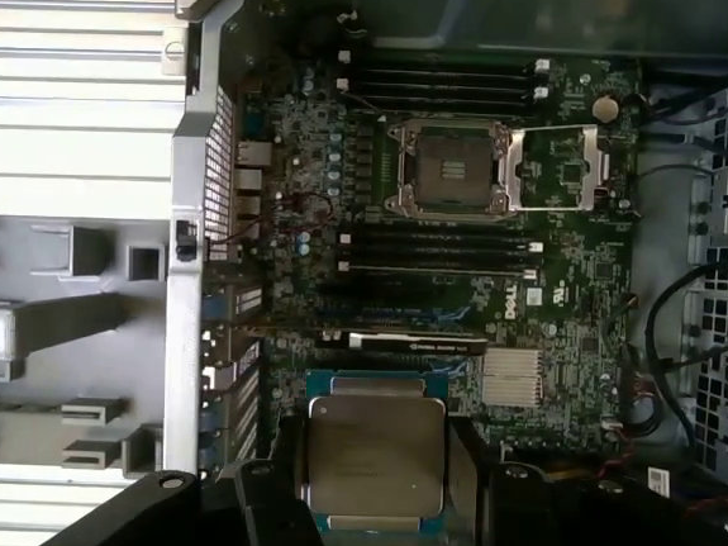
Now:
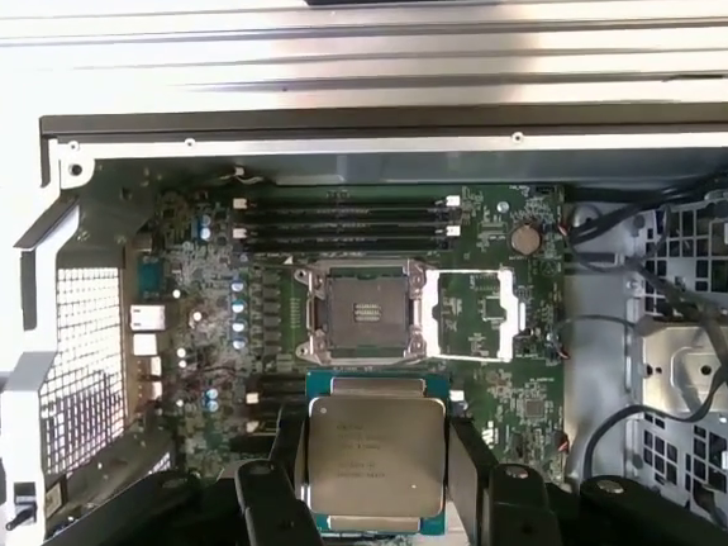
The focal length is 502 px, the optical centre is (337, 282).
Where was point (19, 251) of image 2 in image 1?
[186, 23]
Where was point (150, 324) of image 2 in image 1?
[257, 159]
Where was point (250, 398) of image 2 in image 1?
[343, 238]
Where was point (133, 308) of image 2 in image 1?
[241, 144]
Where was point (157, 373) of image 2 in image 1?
[256, 212]
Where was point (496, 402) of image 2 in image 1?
[568, 262]
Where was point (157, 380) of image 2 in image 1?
[255, 219]
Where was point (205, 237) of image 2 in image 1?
[307, 90]
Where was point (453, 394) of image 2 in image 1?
[533, 245]
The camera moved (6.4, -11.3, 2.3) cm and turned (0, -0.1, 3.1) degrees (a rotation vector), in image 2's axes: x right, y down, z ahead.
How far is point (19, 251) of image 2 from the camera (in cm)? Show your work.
Match in image 1: (186, 23)
Lens distortion: small
With the camera's turn undone = (186, 23) rotated by (0, 0.1, -3.1) degrees = (173, 32)
Parallax in y = 32 − 251 = -219 px
Pixels from centre = 32 − 282 = -250 px
Depth = (focal length × move down − pixels from centre × move ahead) ÷ parallax = (502 × (-11.3) − (-250) × 2.3) ÷ (-219) = (-5672.6 − (-575)) ÷ (-219) = -5097.6 ÷ (-219) = 23.3 cm
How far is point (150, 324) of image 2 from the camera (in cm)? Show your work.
Match in image 1: (257, 159)
Lens distortion: small
With the camera's turn undone = (257, 159) rotated by (0, 0.1, -3.1) degrees = (251, 164)
Parallax in y = 164 − 324 = -160 px
Pixels from centre = 164 − 282 = -118 px
Depth = (focal length × move down − pixels from centre × move ahead) ÷ parallax = (502 × (-11.3) − (-118) × 2.3) ÷ (-160) = (-5672.6 − (-271.4)) ÷ (-160) = -5401.2 ÷ (-160) = 33.8 cm
